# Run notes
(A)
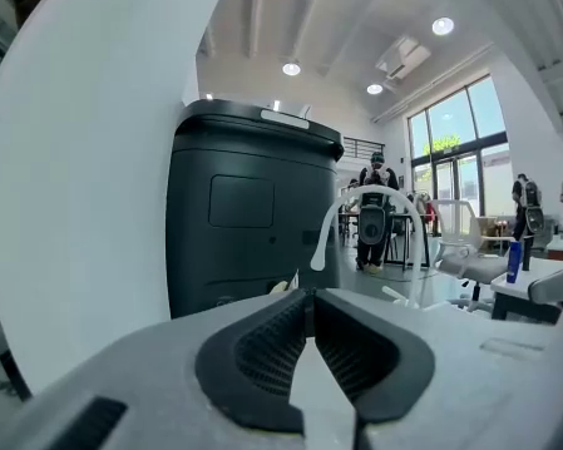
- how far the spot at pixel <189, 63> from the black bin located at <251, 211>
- It comes to 1.3ft.
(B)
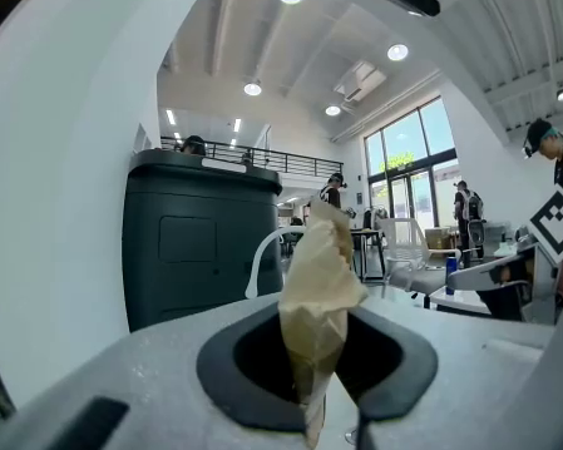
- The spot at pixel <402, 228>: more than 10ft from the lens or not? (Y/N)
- N
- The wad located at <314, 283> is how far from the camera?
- The depth is 0.3ft.
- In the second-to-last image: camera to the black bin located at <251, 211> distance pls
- 1.5ft or so.
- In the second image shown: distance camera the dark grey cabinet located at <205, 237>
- 1.8ft.
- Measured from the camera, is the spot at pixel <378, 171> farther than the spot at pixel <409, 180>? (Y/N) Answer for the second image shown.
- Y
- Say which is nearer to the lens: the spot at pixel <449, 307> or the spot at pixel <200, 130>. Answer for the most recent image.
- The nearer one is the spot at pixel <449, 307>.
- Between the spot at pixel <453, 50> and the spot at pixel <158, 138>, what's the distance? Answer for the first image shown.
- Just about 20.6ft.
